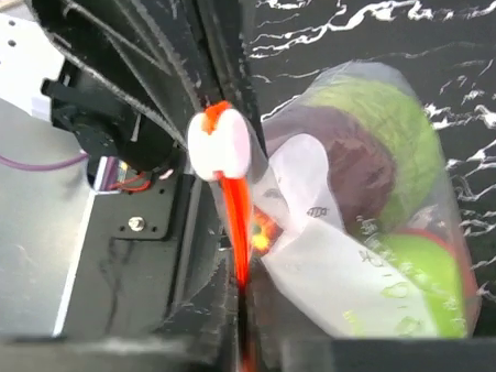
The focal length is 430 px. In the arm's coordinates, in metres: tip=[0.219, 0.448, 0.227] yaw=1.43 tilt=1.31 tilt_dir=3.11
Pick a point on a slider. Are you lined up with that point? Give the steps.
Slider: pixel (219, 143)
Spot straight below the gripper: (347, 335)
Gap right in the picture ≈ 0.018 m (as if seen from straight overhead; perspective puts the point's pixel left of the landing spot)
Gap up in the picture ≈ 0.012 m
Picture right, in the arm's axes = (cos(yaw), sin(yaw)) = (cos(1.43), sin(1.43)) = (0.140, 0.990)
Picture up, in the arm's axes = (-sin(yaw), cos(yaw)) = (-0.990, 0.140)
Move = gap right × picture right + gap up × picture up = 0.018 × (0.140, 0.990) + 0.012 × (-0.990, 0.140) = (-0.009, 0.019) m
New position = tip + move = (0.219, 0.448) + (-0.009, 0.019) = (0.210, 0.467) m
Length of the move = √((-0.009)² + 0.019²) = 0.021 m
Lined up (within 0.02 m)? 0.021 ≥ 0.02, so no
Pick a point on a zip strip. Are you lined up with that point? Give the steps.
Zip strip: pixel (241, 234)
Spot straight below the gripper: (347, 335)
Gap right in the picture ≈ 0.015 m (as if seen from straight overhead; perspective puts the point's pixel left of the landing spot)
Gap up in the picture ≈ -0.005 m (as if seen from straight overhead; perspective puts the point's pixel above the landing spot)
Picture right, in the arm's axes = (cos(yaw), sin(yaw)) = (cos(1.43), sin(1.43)) = (0.140, 0.990)
Picture up, in the arm's axes = (-sin(yaw), cos(yaw)) = (-0.990, 0.140)
Move = gap right × picture right + gap up × picture up = 0.015 × (0.140, 0.990) + (-0.005) × (-0.990, 0.140) = (0.007, 0.014) m
New position = tip + move = (0.219, 0.448) + (0.007, 0.014) = (0.226, 0.462) m
Length of the move = √(0.007² + 0.014²) = 0.016 m
Lined up (within 0.02 m)? 0.016 < 0.02, so yes
